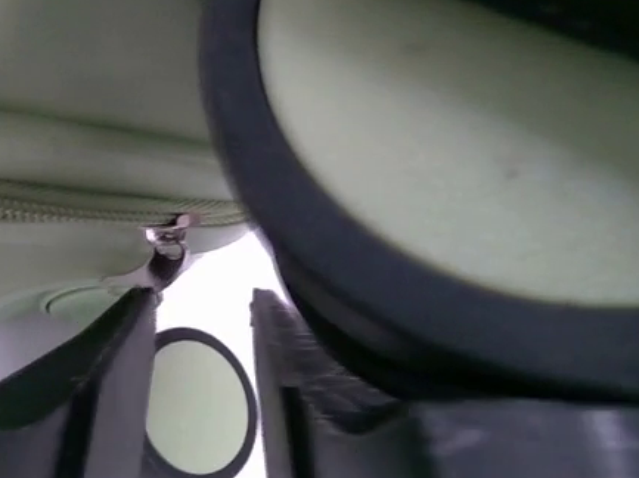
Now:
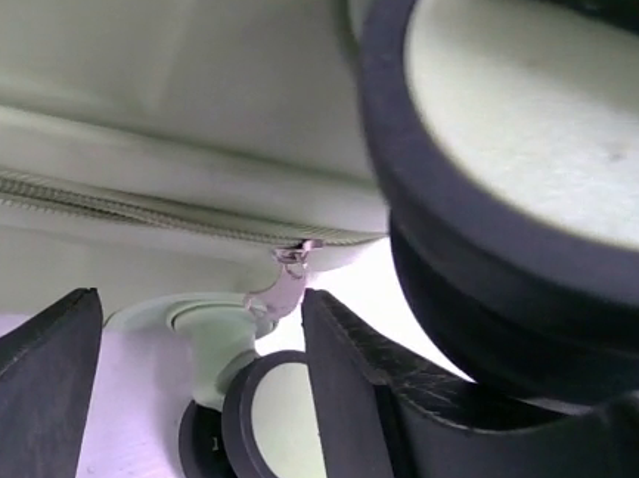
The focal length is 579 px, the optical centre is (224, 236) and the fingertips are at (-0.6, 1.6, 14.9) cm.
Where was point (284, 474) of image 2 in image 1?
[177, 460]
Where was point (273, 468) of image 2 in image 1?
[166, 456]
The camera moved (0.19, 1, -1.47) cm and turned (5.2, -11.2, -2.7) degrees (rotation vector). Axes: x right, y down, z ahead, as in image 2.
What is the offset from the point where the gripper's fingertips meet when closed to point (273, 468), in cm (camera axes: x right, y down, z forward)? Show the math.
Same point in image 1: (166, 456)
Lens distortion: small
Without the rotation = (166, 456) rotated by (-5.2, 11.2, 2.7) degrees = (268, 518)
Parallax in y = 518 - 468 = 50 px
Pixels from centre = 518 - 236 = 282 px
Depth = (focal length * move down - pixels from centre * move ahead) / parallax = (579 * 1 - 282 * (-1.47)) / 50 = (579 - (-414.54)) / 50 = 993.54 / 50 = 19.9 cm
Right of the camera = (x - centre x) * depth / focal length = (273 - 224) * 19.9 / 579 = 1.7 cm
Down from the camera = (y - centre y) * depth / focal length = (468 - 236) * 19.9 / 579 = 8.0 cm
From the fingertips = (right, down, depth) - fingertips = (1.7, 8.0, 19.9) - (-0.6, 1.6, 14.9) = (2.3, 6.4, 5.0) cm
Between the fingers? no
